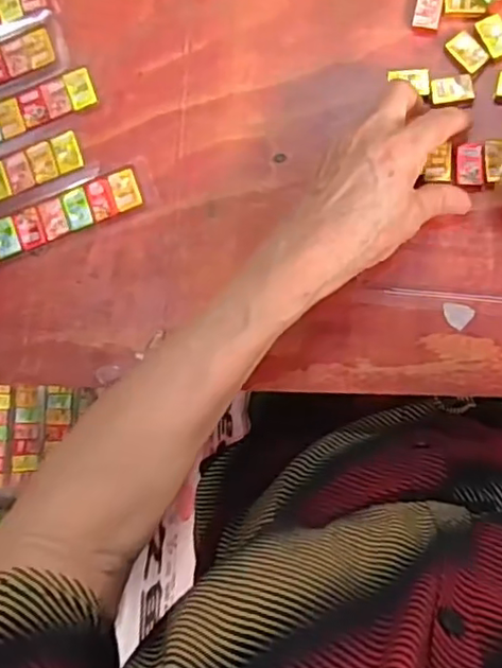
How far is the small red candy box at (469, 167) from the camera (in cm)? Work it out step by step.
Edge pixels: (469, 142), (469, 187)
Real size ≈ 2.8 cm
Apparent size = 187 - 142 = 45 px
Focal length ≈ 650 px
Distance from the camera = focal length · real size / apparent size = 650 · 2.8 / 45 = 40.4 cm
